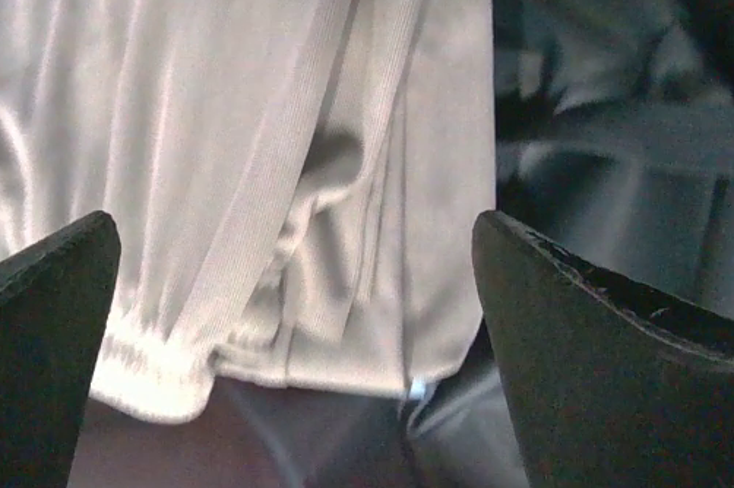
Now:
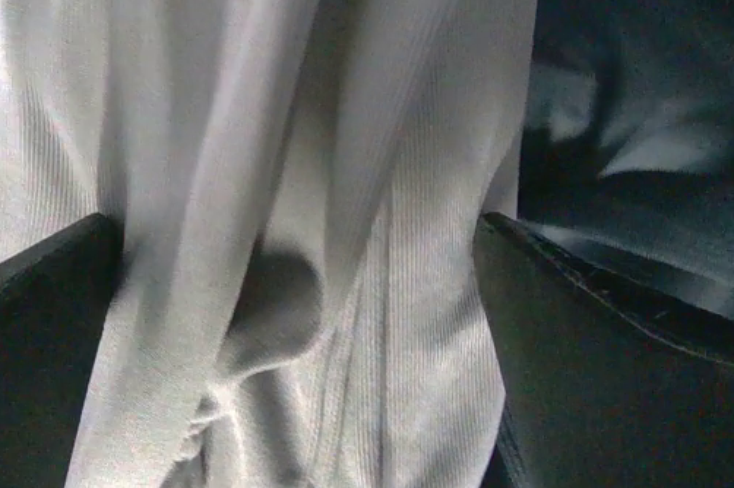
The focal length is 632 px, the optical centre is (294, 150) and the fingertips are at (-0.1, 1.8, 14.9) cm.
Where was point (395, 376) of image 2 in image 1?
[412, 223]
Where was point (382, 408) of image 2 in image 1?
[404, 244]
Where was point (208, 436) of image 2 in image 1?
[285, 270]
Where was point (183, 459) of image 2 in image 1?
[268, 284]
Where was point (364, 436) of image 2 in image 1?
[392, 263]
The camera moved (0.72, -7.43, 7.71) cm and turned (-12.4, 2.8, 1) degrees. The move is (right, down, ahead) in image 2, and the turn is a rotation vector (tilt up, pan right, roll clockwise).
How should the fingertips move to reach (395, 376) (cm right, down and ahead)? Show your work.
Same point in image 1: (412, 223)
Lens distortion: small
Without the rotation = (412, 223) rotated by (12.4, -2.8, -1) degrees = (380, 84)
Disparity in y = 84 − 376 = -292 px
Pixels from centre = 84 − 150 = -66 px
Depth = (focal length × move down − pixels from centre × move ahead) ÷ disparity = (632 × (-7.43) − (-66) × 7.71) ÷ (-292) = (-4695.76 − (-508.86)) ÷ (-292) = -4186.9 ÷ (-292) = 14.3 cm
Right of the camera = (x − centre x) × depth ÷ focal length = (395 − 294) × 14.3 ÷ 632 = 2.3 cm
Down from the camera = (y − centre y) × depth ÷ focal length = (376 − 150) × 14.3 ÷ 632 = 5.1 cm
Offset = (right, down, depth) − fingertips = (2.3, 5.1, 14.3) − (-0.1, 1.8, 14.9) = (2.4, 3.3, -0.6) cm
Between the fingers? maybe
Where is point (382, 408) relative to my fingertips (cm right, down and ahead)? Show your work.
Same point in image 1: (404, 244)
Lens distortion: small
Without the rotation = (404, 244) rotated by (12.4, -2.8, -1) degrees = (372, 105)
Disparity in y = 105 − 408 = -303 px
Pixels from centre = 105 − 150 = -45 px
Depth = (focal length × move down − pixels from centre × move ahead) ÷ disparity = (632 × (-7.43) − (-45) × 7.71) ÷ (-303) = (-4695.76 − (-346.95)) ÷ (-303) = -4348.81 ÷ (-303) = 14.4 cm
Right of the camera = (x − centre x) × depth ÷ focal length = (382 − 294) × 14.4 ÷ 632 = 2.0 cm
Down from the camera = (y − centre y) × depth ÷ focal length = (408 − 150) × 14.4 ÷ 632 = 5.9 cm
Offset = (right, down, depth) − fingertips = (2.0, 5.9, 14.4) − (-0.1, 1.8, 14.9) = (2.1, 4.1, -0.5) cm
Between the fingers? no
